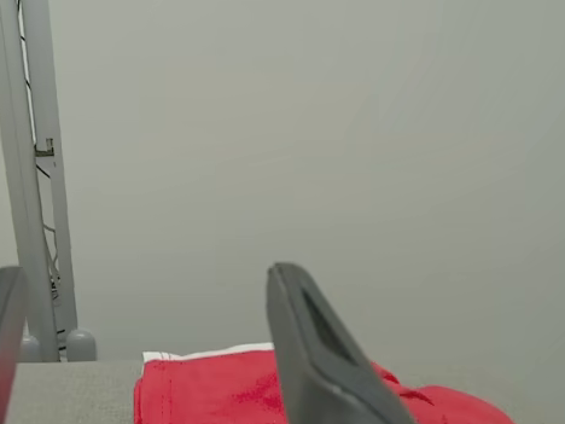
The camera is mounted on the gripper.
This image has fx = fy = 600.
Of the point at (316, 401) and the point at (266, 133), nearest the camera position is the point at (316, 401).
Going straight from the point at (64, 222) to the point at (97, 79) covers 19 centimeters.
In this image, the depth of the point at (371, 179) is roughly 78 centimeters.
